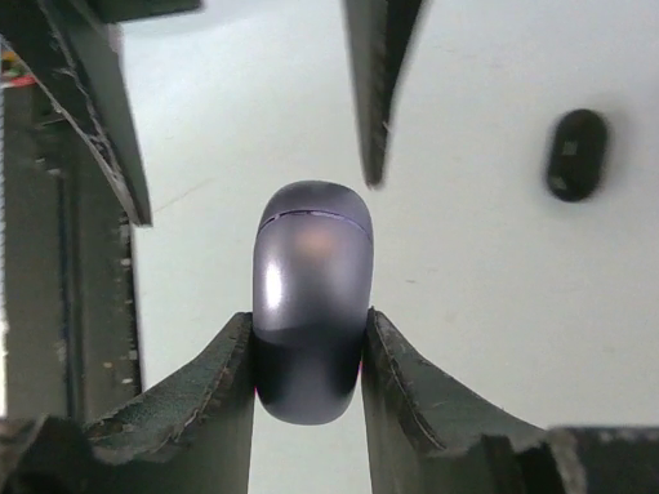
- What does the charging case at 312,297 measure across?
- It measures about 26 mm.
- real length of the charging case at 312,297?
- 61 mm end to end.
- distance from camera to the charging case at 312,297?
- 122 mm.
